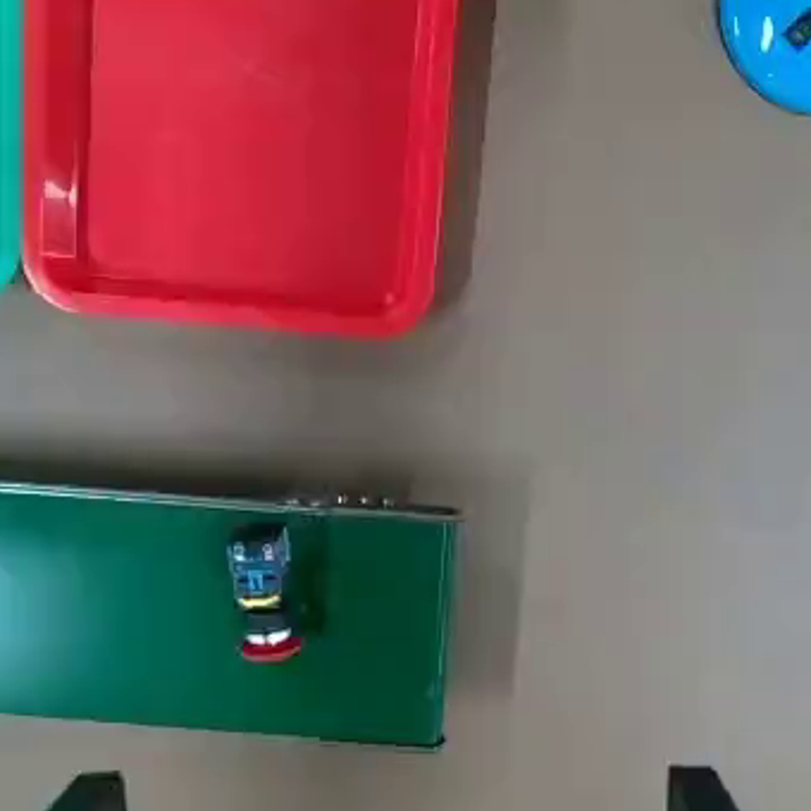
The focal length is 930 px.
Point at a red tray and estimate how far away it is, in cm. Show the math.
Pixel: (239, 34)
Endpoints: (27, 101), (447, 105)
Span in pixels = √((447 − 27)² + (105 − 101)²) = 420 px
Real span ≈ 26.0 cm
Depth = focal length × real span / span in pixels = 930 × 26.0 / 420 = 57.6 cm
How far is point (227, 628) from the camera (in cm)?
58.7
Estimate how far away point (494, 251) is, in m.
0.613
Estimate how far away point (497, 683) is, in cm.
66.6
